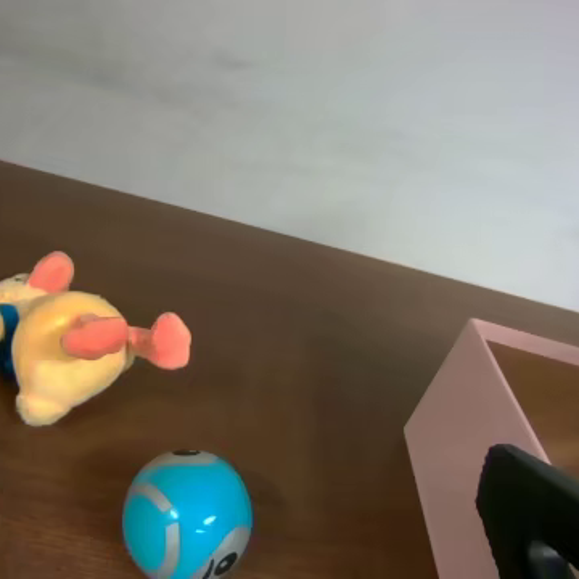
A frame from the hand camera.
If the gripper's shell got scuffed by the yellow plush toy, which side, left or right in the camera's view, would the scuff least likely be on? right
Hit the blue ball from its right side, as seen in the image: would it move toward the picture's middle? no
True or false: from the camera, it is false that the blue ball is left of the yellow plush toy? true
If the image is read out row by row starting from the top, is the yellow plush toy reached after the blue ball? no
